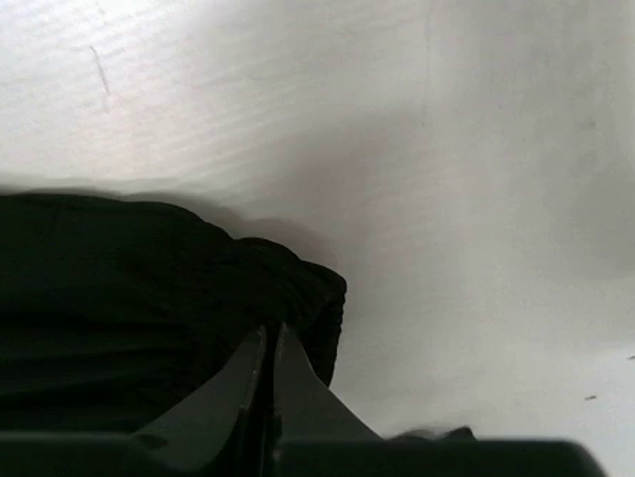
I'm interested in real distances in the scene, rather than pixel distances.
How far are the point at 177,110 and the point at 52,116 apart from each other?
1.37 inches

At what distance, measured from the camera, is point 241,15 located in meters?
0.148

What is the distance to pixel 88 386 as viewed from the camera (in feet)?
0.619

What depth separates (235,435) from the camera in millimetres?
76

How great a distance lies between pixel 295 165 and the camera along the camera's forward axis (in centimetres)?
16.6

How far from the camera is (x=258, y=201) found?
0.171m

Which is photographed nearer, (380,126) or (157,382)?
(380,126)

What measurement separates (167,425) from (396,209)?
0.366 ft

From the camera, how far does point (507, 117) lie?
164mm

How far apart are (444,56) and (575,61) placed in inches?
1.44

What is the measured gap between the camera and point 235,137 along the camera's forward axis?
162 mm

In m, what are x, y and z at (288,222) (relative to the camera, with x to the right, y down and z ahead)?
(-0.009, -0.005, 0.174)

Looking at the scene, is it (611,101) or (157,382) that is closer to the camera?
(611,101)

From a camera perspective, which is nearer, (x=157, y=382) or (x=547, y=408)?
(x=157, y=382)

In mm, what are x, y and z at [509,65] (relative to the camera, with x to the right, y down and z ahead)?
(52, -47, 158)

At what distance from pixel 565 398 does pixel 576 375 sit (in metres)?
0.011

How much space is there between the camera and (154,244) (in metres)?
0.172

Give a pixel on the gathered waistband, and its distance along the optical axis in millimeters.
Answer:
[284, 287], 175 millimeters
